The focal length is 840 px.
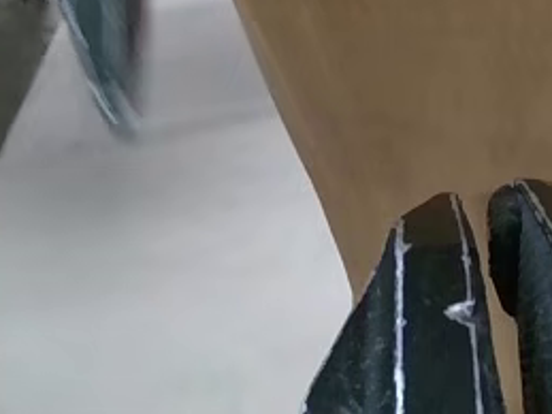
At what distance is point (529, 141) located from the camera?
89 millimetres

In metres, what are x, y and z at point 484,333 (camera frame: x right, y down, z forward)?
(0.017, 0.010, 0.068)

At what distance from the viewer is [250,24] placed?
0.098 meters

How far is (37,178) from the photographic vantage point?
11.77 inches

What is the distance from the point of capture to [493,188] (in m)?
0.090

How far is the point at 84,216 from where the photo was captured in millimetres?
277

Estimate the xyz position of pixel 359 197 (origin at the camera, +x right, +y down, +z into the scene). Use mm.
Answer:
(11, -1, 106)

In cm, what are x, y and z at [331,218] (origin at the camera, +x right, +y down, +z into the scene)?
(0.8, 0.2, 11.6)

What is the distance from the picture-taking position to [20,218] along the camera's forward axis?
0.287m

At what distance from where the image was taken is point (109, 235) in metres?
0.267

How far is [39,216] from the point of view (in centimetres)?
28.5

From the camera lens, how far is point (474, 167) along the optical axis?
0.092 metres
